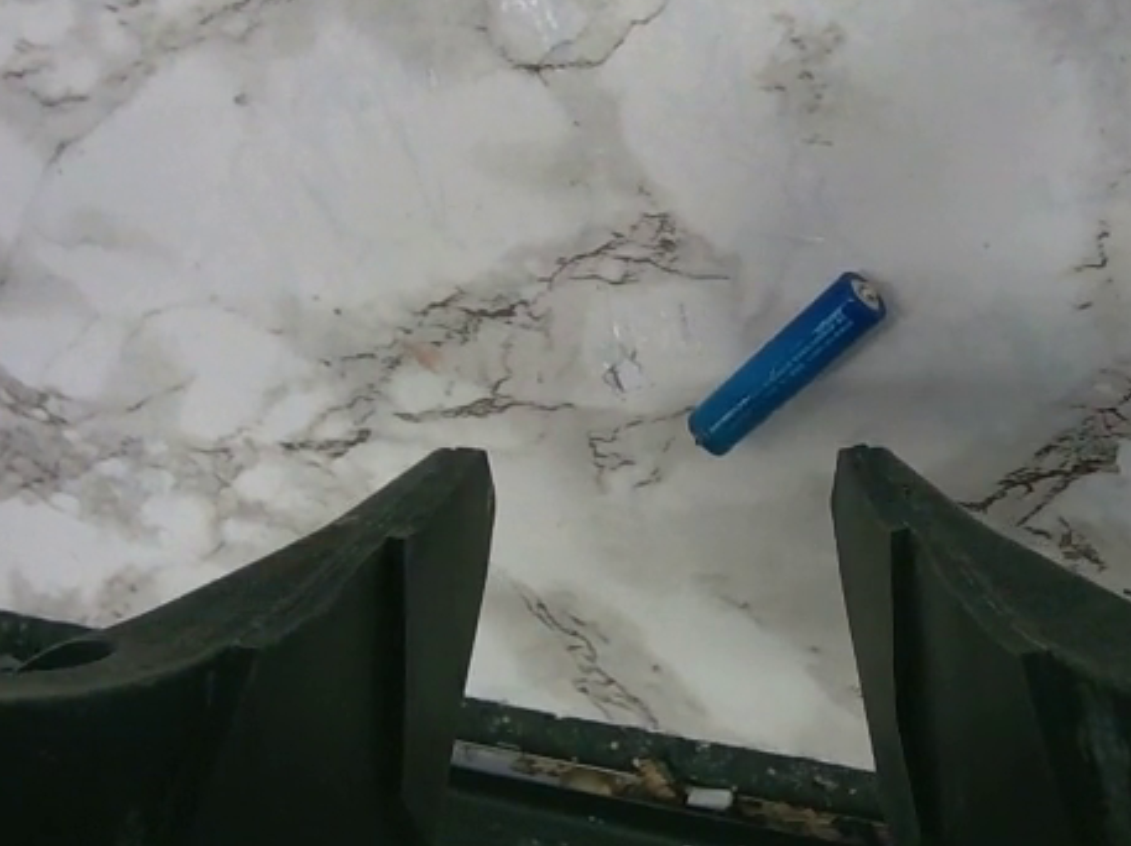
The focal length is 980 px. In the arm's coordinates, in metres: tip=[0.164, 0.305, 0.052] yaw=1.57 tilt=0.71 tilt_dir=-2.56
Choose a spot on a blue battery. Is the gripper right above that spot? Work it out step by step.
Blue battery: pixel (788, 364)
Going straight down, the gripper lands at: (740, 410)
Error right in the picture: about 0.009 m
Error up in the picture: about 0.009 m
Picture right, in the arm's axes = (cos(yaw), sin(yaw)) = (cos(1.57), sin(1.57)) = (0.001, 1.000)
Picture up, in the arm's axes = (-sin(yaw), cos(yaw)) = (-1.000, 0.001)
Move = error right * picture right + error up * picture up = 0.009 * (0.001, 1.000) + 0.009 * (-1.000, 0.001) = (-0.009, 0.009) m
Target = tip + move = (0.164, 0.305) + (-0.009, 0.009) = (0.155, 0.314) m
Distance to move = sqrt((-0.009)^2 + 0.009^2) = 0.013 m
Lined up (within 0.02 m)? 0.013 < 0.02, so yes
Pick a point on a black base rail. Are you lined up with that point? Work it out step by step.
Black base rail: pixel (649, 773)
Going straight down, the gripper lands at: (740, 410)
Error right in the picture: about -0.032 m
Error up in the picture: about -0.106 m
Picture right, in the arm's axes = (cos(yaw), sin(yaw)) = (cos(1.57), sin(1.57)) = (0.001, 1.000)
Picture up, in the arm's axes = (-sin(yaw), cos(yaw)) = (-1.000, 0.001)
Move = error right * picture right + error up * picture up = -0.032 * (0.001, 1.000) + (-0.106) * (-1.000, 0.001) = (0.106, -0.032) m
Target = tip + move = (0.164, 0.305) + (0.106, -0.032) = (0.270, 0.273) m
Distance to move = sqrt(0.106^2 + (-0.032)^2) = 0.111 m
Lined up (within 0.02 m)? 0.111 >= 0.02, so no
